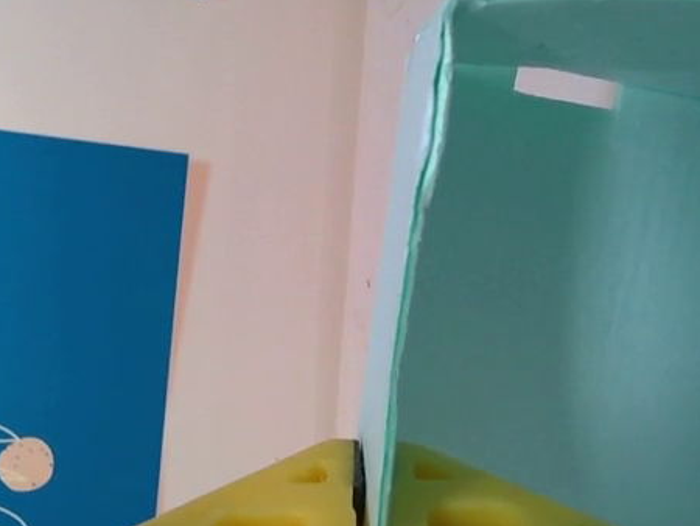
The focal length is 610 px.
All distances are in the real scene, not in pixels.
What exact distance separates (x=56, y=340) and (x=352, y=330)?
21.0 centimetres

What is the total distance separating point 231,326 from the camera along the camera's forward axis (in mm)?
469

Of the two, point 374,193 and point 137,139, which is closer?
point 374,193

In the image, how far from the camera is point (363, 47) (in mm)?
505

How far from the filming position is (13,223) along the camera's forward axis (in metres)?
0.432

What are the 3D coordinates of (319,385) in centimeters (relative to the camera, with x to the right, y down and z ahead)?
(-2.4, 9.6, 48.4)

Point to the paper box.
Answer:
[609, 341]

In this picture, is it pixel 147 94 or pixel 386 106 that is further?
pixel 147 94

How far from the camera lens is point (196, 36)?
47.2cm

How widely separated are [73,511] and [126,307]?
146 mm

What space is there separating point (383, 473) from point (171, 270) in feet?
1.356

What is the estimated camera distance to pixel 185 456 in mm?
456

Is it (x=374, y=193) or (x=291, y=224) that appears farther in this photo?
(x=291, y=224)

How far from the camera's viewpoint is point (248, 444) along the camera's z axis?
1.537 feet

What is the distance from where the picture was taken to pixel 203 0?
1.559ft

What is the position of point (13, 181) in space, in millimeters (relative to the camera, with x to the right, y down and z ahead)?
(-239, -58, 433)

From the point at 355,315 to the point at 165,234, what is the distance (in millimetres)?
154

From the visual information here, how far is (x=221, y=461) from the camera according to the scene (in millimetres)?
463
